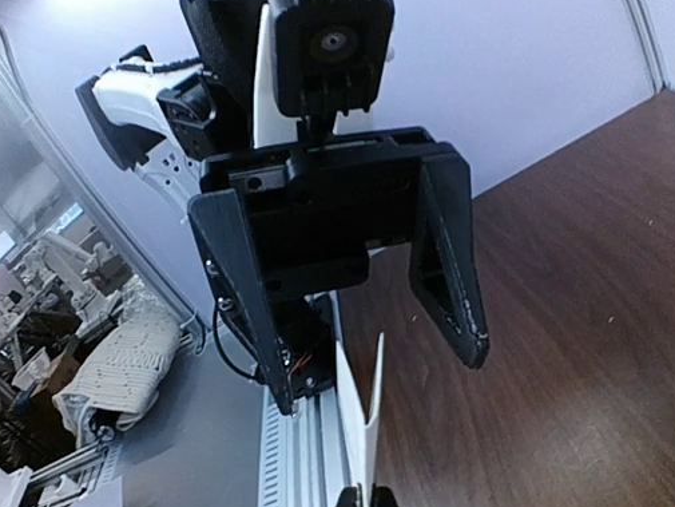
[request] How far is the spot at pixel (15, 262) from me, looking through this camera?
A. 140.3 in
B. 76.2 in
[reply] A
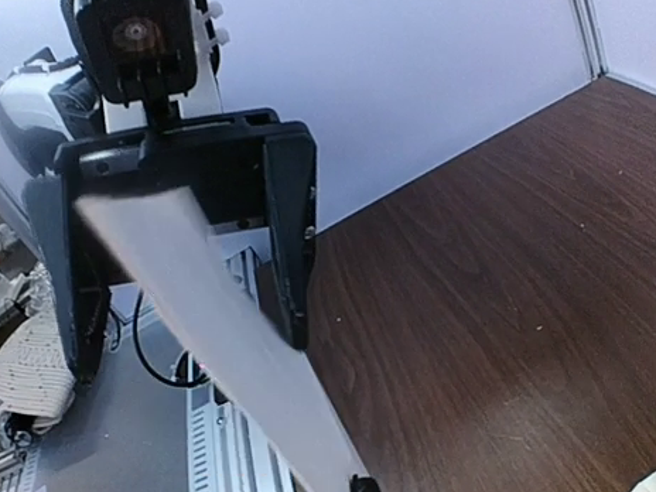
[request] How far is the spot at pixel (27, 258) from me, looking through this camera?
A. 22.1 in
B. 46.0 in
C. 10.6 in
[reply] B
